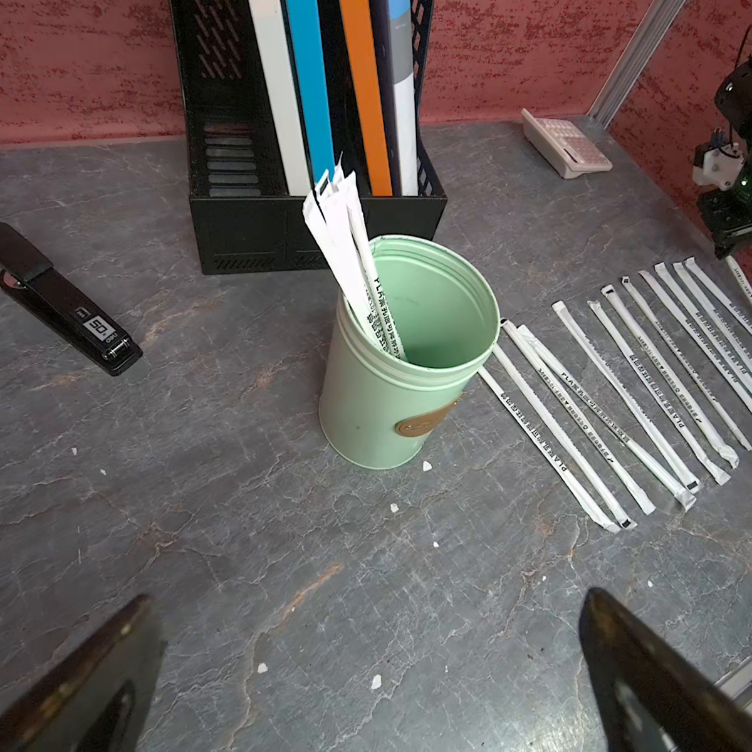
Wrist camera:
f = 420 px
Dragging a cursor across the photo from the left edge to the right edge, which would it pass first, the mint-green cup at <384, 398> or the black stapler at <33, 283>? The black stapler
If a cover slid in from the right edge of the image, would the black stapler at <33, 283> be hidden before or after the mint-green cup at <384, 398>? After
